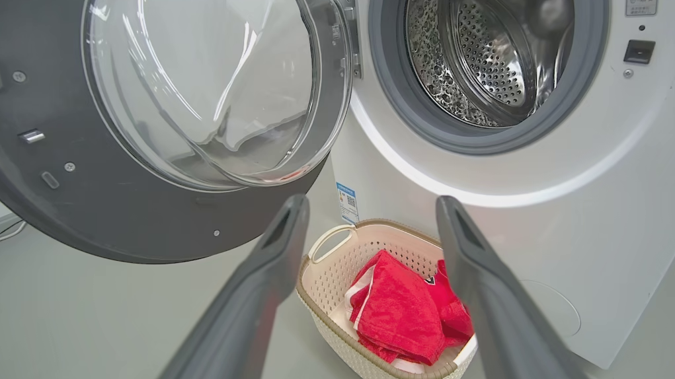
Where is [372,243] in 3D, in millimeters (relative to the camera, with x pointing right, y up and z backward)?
(64, -101, -617)

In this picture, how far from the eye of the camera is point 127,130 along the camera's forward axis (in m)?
0.277

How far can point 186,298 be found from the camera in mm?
688

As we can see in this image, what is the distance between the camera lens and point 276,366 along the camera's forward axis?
1.762 feet

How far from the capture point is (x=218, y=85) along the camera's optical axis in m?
0.315

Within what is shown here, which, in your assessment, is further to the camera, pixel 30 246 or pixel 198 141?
pixel 30 246

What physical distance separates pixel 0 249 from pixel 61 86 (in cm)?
99.7

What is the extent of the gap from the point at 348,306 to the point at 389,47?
1.364ft

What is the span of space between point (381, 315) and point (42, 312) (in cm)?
71.8

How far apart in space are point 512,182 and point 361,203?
1.094ft

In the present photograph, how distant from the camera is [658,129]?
0.872 feet

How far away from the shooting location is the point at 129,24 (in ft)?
0.832

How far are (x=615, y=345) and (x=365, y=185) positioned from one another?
1.475 ft

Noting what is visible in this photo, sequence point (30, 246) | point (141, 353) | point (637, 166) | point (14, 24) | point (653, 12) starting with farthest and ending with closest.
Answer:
point (30, 246), point (141, 353), point (637, 166), point (653, 12), point (14, 24)

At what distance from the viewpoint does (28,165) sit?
0.748ft

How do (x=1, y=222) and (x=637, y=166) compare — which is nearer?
(x=637, y=166)

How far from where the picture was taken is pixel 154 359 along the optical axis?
580 millimetres

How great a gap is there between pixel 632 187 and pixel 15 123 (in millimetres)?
514

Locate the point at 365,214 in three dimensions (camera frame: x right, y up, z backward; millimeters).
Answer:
(59, -53, -708)

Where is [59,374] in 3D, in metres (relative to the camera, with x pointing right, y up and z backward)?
(-0.476, -0.317, -0.576)

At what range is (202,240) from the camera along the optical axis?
14.58 inches

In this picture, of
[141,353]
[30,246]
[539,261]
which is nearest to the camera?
[539,261]
